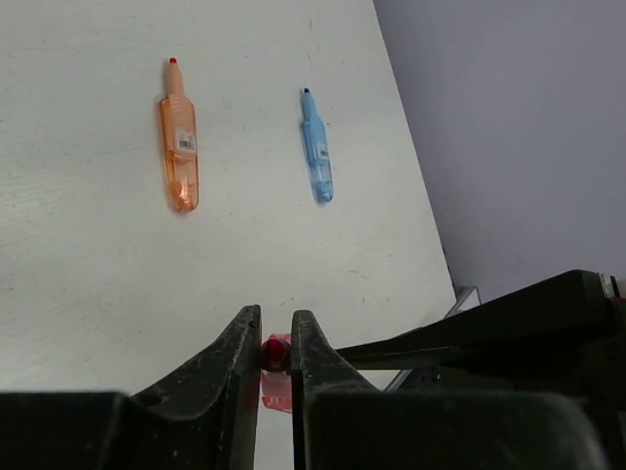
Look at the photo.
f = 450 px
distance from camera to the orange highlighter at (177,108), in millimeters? 329 millimeters
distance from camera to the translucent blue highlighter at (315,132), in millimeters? 450 millimeters
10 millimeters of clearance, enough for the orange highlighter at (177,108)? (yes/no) no
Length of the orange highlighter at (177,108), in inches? 4.6 inches
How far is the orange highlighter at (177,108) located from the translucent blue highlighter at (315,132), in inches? 6.4 inches
